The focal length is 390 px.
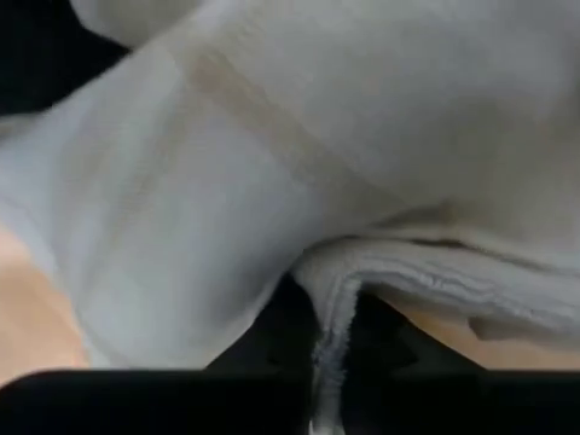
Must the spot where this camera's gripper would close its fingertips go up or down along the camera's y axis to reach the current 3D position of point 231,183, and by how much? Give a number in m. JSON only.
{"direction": "up", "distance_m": 0.029}

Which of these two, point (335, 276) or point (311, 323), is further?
point (335, 276)

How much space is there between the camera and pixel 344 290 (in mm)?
84

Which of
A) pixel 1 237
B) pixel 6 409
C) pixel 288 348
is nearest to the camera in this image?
pixel 6 409

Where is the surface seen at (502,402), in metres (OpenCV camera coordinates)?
(0.019, 0.016, 0.035)

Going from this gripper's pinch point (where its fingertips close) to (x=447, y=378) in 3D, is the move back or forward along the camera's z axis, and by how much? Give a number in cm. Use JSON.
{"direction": "back", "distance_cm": 6.8}

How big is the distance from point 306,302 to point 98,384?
4.9cm

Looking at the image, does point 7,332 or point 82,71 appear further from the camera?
point 7,332

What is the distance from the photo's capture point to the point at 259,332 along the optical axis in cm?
6.5

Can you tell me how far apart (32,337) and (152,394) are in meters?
0.265

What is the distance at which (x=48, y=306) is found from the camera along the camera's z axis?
0.234 metres

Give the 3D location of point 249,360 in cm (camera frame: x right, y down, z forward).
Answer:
(-0.6, 2.1, 5.7)

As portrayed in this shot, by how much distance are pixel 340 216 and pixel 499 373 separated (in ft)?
0.286

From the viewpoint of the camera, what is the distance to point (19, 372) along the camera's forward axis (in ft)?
0.820

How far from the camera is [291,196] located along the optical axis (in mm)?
121

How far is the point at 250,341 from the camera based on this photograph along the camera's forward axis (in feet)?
0.205

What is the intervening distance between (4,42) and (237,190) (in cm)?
7.1

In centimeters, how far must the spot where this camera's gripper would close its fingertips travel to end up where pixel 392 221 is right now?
3.1

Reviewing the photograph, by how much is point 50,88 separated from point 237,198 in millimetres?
62

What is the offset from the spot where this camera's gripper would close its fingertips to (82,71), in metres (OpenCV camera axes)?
(-0.069, -0.060, 0.002)

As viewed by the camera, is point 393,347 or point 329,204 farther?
point 329,204

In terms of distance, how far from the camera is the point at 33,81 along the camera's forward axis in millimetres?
104

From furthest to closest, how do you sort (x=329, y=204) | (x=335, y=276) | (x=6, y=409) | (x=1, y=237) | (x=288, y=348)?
1. (x=1, y=237)
2. (x=329, y=204)
3. (x=335, y=276)
4. (x=288, y=348)
5. (x=6, y=409)

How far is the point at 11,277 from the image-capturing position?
0.244 meters

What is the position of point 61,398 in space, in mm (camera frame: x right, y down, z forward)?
(-20, 16, 34)

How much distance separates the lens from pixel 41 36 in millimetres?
101
